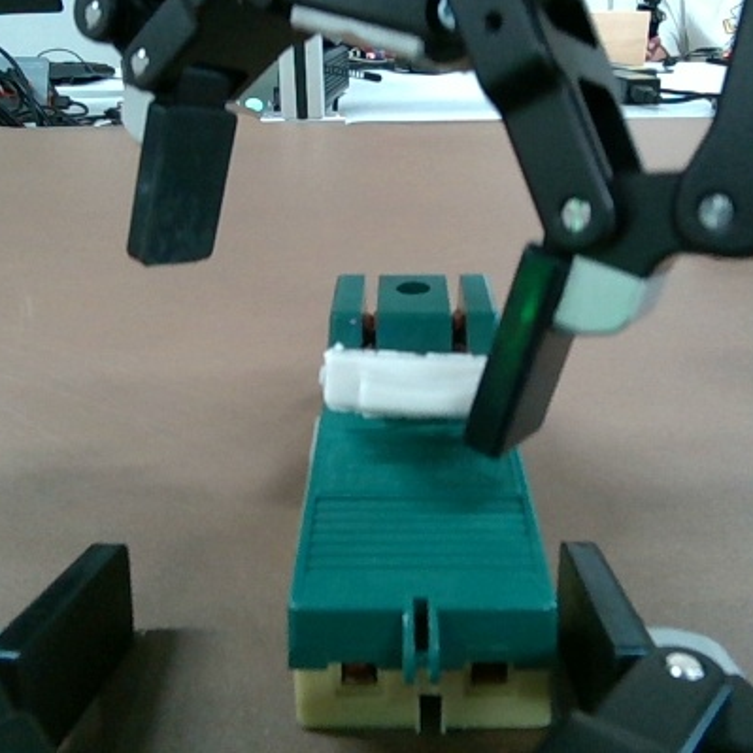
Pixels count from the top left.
Tell me the horizontal and vertical moves to align the end effector with the white lever near (397, 385). Give it in inches. Just the number. Positive means right and down.

[0.4, -1.9]

